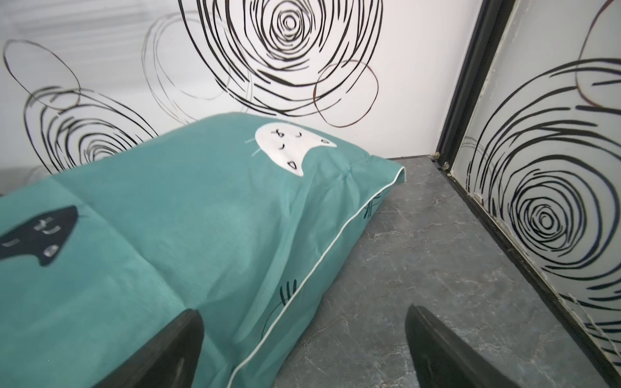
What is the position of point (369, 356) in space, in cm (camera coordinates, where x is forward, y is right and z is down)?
(22.5, 6.0, 15.5)

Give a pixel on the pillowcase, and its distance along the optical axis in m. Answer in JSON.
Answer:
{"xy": [150, 219], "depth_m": 0.159}

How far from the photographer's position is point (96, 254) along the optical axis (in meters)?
0.14

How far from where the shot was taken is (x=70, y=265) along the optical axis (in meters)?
0.13

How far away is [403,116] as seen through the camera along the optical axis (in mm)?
472

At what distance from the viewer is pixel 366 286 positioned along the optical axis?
280 mm

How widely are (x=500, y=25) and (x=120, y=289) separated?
541mm

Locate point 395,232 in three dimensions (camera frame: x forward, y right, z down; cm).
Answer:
(34.4, 13.1, 5.6)

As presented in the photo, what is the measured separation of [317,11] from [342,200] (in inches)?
12.01

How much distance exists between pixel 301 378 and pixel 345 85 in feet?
1.42

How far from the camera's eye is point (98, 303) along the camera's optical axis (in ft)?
0.40

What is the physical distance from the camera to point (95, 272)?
0.13 meters

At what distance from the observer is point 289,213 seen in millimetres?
206

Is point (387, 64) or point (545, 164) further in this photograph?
point (387, 64)

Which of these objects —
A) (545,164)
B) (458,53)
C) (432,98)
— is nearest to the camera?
(545,164)

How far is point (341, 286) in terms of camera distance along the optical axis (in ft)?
0.92

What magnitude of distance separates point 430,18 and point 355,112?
0.18 meters

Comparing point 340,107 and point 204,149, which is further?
point 340,107
